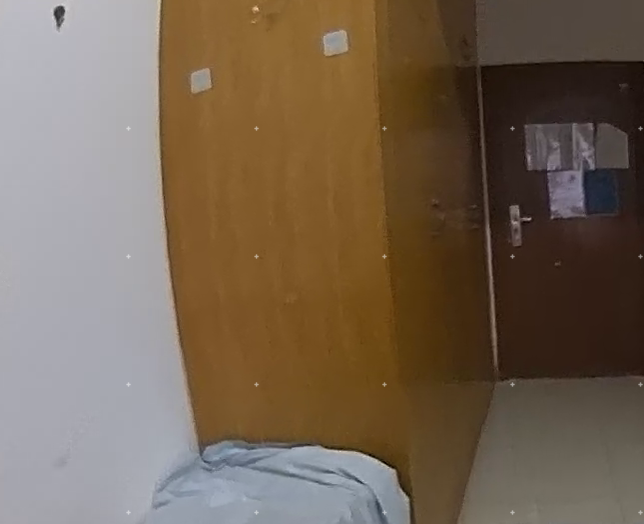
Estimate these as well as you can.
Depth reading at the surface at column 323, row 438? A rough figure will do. 1.5 m.
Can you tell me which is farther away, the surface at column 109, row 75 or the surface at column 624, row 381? The surface at column 624, row 381.
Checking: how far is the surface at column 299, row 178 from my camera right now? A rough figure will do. 1.5 m.
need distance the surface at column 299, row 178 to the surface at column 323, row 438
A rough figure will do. 0.6 m.
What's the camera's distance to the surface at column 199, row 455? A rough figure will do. 1.6 m.
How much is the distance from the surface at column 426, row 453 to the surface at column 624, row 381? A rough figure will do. 2.4 m.
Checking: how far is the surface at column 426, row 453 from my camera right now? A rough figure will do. 1.7 m.
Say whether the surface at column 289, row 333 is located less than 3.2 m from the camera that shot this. Yes.
